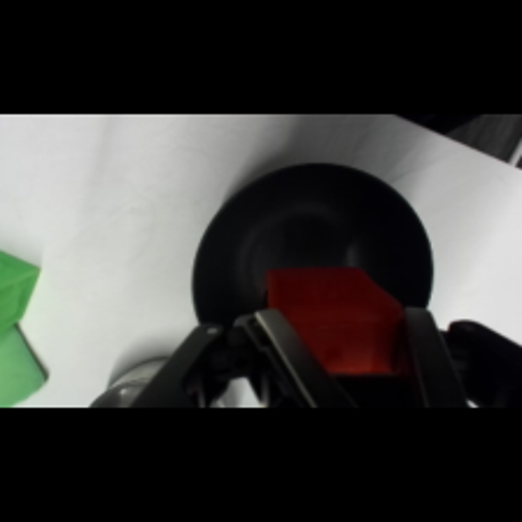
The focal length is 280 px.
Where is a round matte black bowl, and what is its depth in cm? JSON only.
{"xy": [306, 215], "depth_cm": 24.8}
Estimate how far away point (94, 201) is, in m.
0.238
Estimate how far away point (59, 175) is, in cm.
23.2
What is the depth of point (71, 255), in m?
0.247
